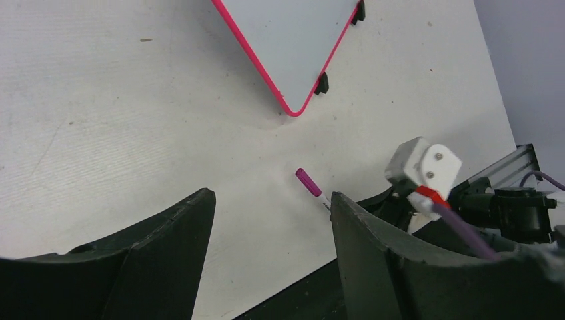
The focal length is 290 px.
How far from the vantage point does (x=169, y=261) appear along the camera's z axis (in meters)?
0.095

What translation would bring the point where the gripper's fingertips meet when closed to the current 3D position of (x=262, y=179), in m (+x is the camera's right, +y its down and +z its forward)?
(-0.019, 0.004, 0.230)

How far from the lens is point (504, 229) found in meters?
0.444

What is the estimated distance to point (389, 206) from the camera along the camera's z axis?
0.885 ft

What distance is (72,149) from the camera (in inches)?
11.49

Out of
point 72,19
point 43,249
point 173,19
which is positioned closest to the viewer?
point 43,249

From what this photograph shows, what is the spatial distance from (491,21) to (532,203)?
482mm

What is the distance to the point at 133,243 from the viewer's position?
80 millimetres

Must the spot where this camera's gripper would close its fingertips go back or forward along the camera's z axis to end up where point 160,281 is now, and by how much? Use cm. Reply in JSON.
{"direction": "back", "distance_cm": 6.0}

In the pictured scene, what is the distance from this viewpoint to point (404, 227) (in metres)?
0.262

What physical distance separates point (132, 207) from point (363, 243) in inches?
11.39

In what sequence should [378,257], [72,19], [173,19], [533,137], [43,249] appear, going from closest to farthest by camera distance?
[378,257]
[43,249]
[72,19]
[173,19]
[533,137]

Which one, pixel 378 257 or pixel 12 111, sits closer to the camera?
pixel 378 257

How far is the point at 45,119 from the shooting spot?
0.284 m

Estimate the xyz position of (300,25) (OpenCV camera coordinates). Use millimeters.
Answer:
(23, -166, 344)

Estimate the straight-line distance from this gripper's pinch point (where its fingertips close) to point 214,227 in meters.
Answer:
0.219

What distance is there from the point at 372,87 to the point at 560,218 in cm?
32.0

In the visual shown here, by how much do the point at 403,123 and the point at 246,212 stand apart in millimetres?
322

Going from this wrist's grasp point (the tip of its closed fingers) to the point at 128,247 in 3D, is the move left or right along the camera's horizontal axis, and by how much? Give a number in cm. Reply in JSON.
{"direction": "left", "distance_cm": 3.6}

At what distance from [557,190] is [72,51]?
959mm

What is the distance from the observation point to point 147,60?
0.332m

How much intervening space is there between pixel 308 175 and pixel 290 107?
104 mm

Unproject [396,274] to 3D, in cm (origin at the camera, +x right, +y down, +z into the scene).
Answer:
(2.6, 2.5, 6.4)

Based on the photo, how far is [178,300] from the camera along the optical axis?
0.103 m

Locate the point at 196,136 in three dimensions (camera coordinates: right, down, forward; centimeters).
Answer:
(-10.2, -3.3, 34.8)

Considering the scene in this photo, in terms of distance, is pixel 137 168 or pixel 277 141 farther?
pixel 277 141

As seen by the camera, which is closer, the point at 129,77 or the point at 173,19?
the point at 129,77
